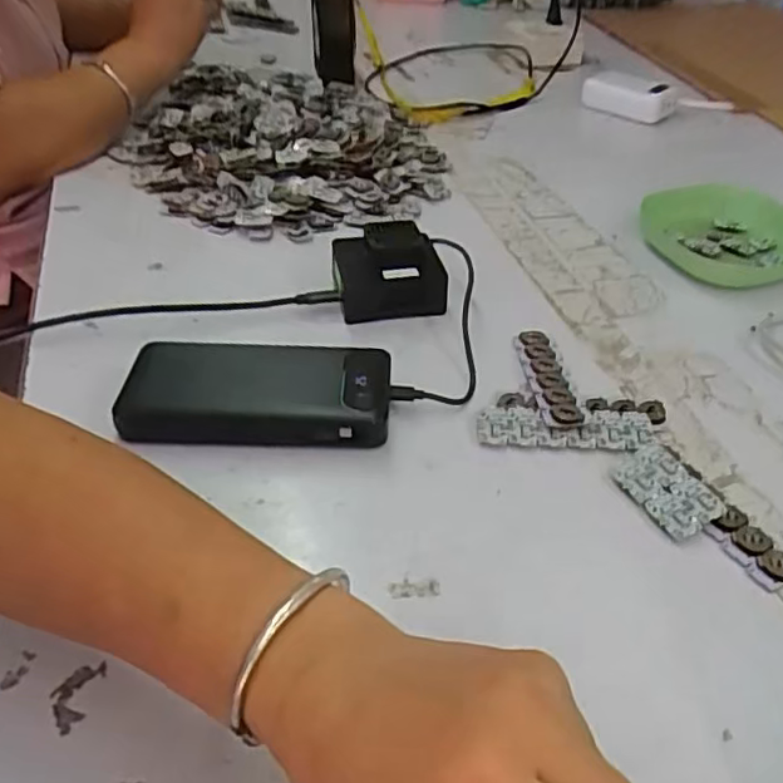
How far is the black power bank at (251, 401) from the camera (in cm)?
45.2
